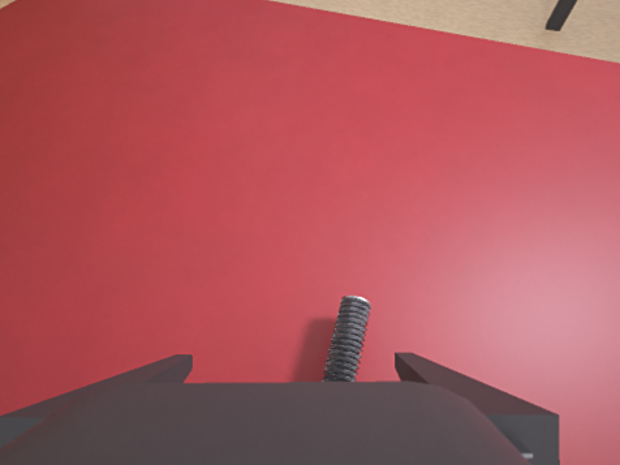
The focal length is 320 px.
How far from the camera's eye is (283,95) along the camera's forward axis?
0.35 metres

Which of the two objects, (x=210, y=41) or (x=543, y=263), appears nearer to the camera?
(x=543, y=263)

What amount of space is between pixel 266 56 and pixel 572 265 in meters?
0.38

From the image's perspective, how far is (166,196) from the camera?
0.29m

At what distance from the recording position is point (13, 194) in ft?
0.98

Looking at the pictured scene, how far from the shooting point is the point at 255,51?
1.321ft

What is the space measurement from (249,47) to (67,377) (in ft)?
1.28

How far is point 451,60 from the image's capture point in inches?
14.59

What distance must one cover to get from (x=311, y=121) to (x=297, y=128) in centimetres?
1.7

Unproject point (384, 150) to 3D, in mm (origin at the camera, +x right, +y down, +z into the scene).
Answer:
(69, -76, 303)

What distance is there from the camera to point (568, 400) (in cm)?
18.9

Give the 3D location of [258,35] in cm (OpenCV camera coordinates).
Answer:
(-6.7, -25.4, 42.2)

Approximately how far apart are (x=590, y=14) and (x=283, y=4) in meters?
2.49

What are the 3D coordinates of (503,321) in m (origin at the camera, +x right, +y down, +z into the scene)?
(0.128, 0.059, 0.215)

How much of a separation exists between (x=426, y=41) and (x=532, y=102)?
14.6 centimetres

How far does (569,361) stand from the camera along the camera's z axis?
0.20 meters

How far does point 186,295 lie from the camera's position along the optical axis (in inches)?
9.31

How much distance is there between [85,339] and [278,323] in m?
0.14

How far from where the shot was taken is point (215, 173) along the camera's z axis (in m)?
0.30
